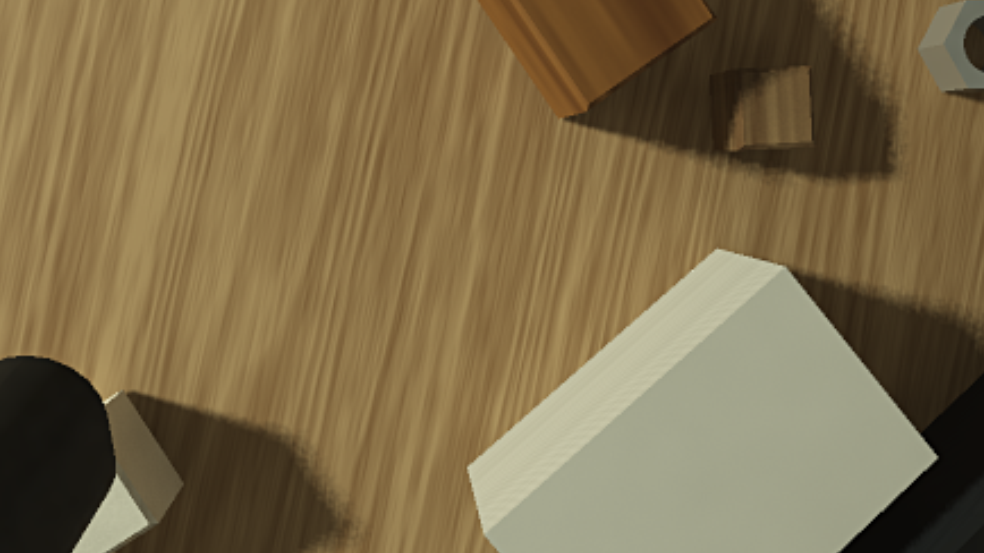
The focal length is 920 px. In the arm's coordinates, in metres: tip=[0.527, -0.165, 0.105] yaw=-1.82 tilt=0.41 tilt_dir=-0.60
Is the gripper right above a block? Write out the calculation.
Block: at (694, 474)
Going straight down, the gripper lands at: (475, 262)
Offset right in the picture ≈ 0.049 m
Offset up in the picture ≈ -0.045 m
Picture right, in the arm's axes = (cos(yaw), sin(yaw)) = (cos(-1.82), sin(-1.82)) = (-0.247, -0.969)
Picture up, in the arm's axes = (-sin(yaw), cos(yaw)) = (0.969, -0.247)
Move = offset right × picture right + offset up × picture up = 0.049 × (-0.247, -0.969) + (-0.045) × (0.969, -0.247) = (-0.056, -0.036) m
New position = tip + move = (0.527, -0.165) + (-0.056, -0.036) = (0.471, -0.201) m
Length of the move = √((-0.056)² + (-0.036)²) = 0.067 m
Lined up (within 0.02 m)? 0.067 ≥ 0.02, so no
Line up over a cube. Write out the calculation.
Cube: at (595, 3)
Going straight down, the gripper lands at: (475, 262)
Offset right in the picture ≈ 0.024 m
Offset up in the picture ≈ 0.067 m
Picture right, in the arm's axes = (cos(yaw), sin(yaw)) = (cos(-1.82), sin(-1.82)) = (-0.247, -0.969)
Picture up, in the arm's axes = (-sin(yaw), cos(yaw)) = (0.969, -0.247)
Move = offset right × picture right + offset up × picture up = 0.024 × (-0.247, -0.969) + 0.067 × (0.969, -0.247) = (0.059, -0.040) m
New position = tip + move = (0.527, -0.165) + (0.059, -0.040) = (0.586, -0.205) m
Length of the move = √(0.059² + (-0.040)²) = 0.071 m
Lined up to begin with (within 0.02 m)? 0.071 ≥ 0.02, so no
